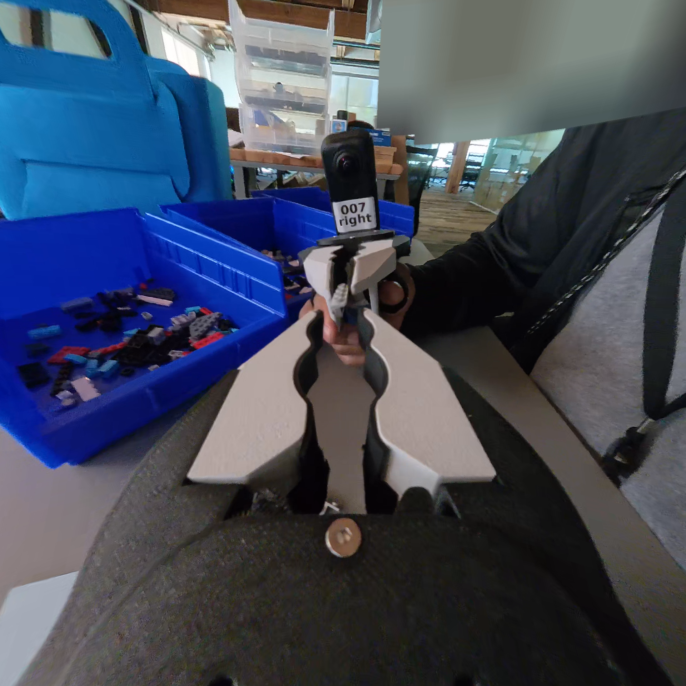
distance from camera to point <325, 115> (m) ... 1.375
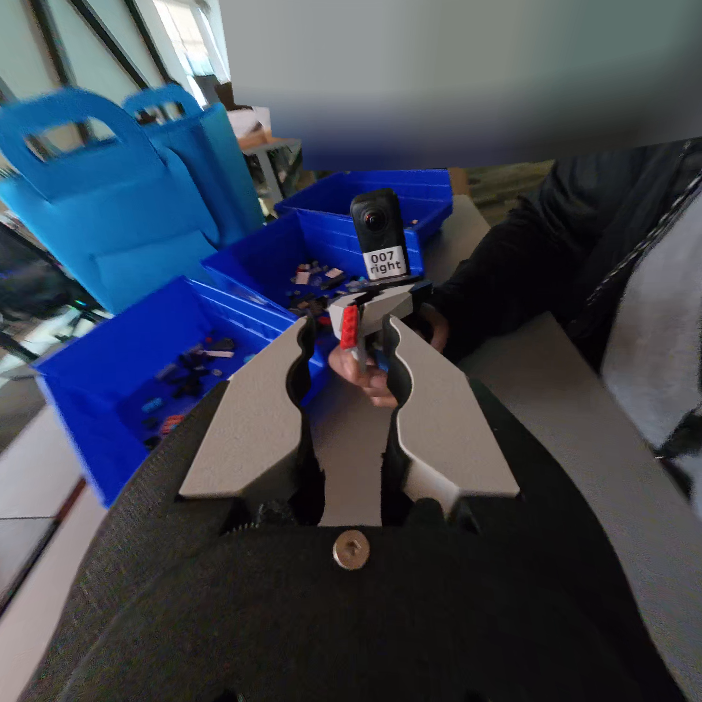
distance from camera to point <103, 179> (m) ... 0.419
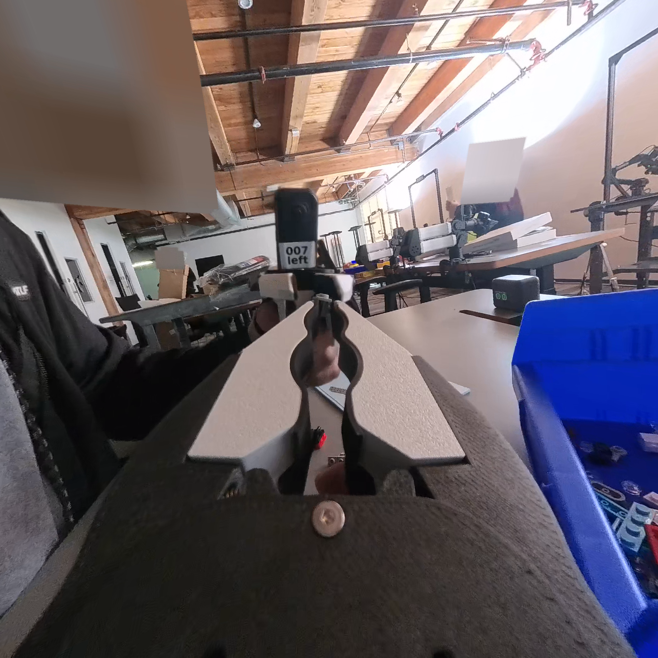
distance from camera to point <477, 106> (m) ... 4.347
